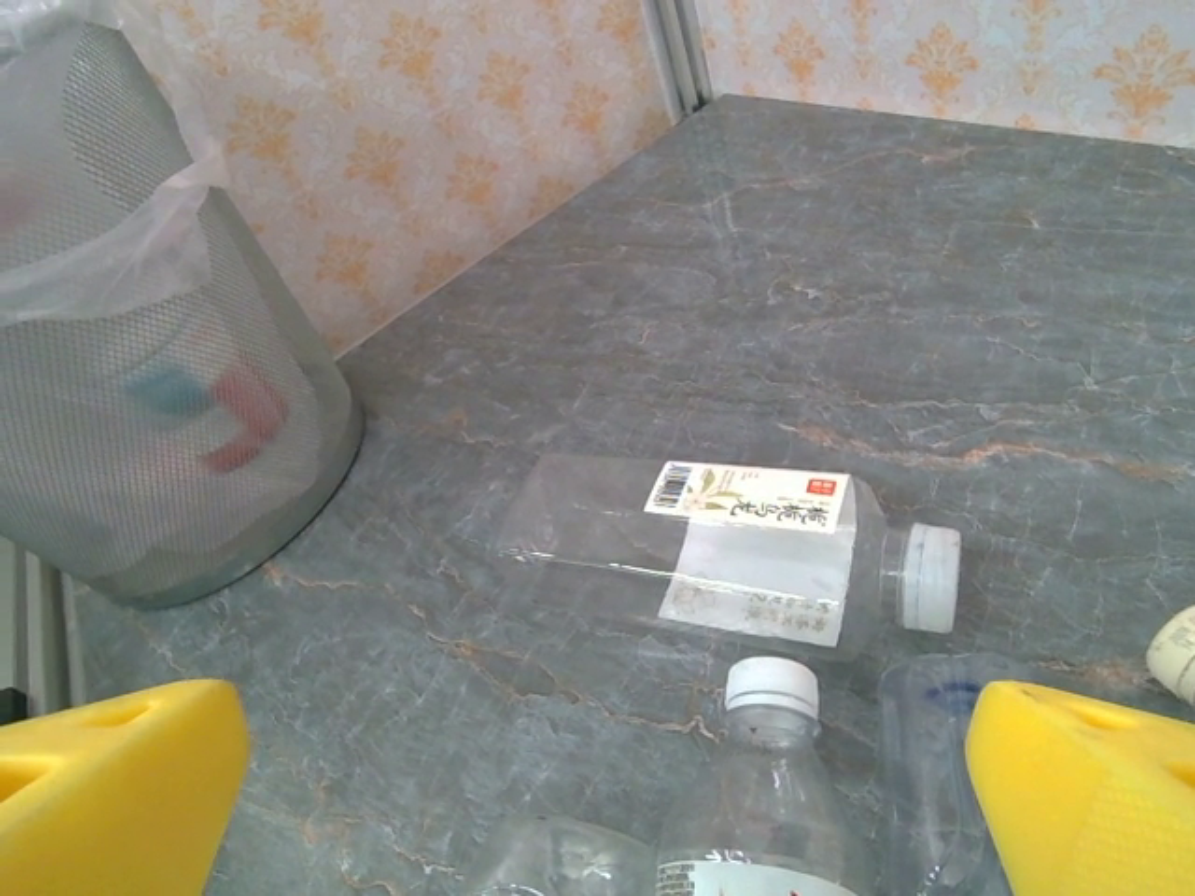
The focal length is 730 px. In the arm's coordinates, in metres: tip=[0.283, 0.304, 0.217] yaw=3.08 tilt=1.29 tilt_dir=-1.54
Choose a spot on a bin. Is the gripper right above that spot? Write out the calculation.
Bin: pixel (150, 336)
Where the gripper would land: below the image
Error right in the image ~ -0.250 m
Error up in the image ~ 0.255 m
Image right, in the arm's axes = (cos(yaw), sin(yaw)) = (cos(3.08), sin(3.08)) = (-0.998, 0.062)
Image up, in the arm's axes = (-sin(yaw), cos(yaw)) = (-0.062, -0.998)
Move = error right * image right + error up * image up = -0.250 * (-0.998, 0.062) + 0.255 * (-0.062, -0.998) = (0.234, -0.270) m
New position = tip + move = (0.283, 0.304) + (0.234, -0.270) = (0.517, 0.034) m
Distance to move = sqrt(0.234**2 + (-0.270)**2) = 0.357 m
Lined up (within 0.02 m)? 0.357 >= 0.02, so no
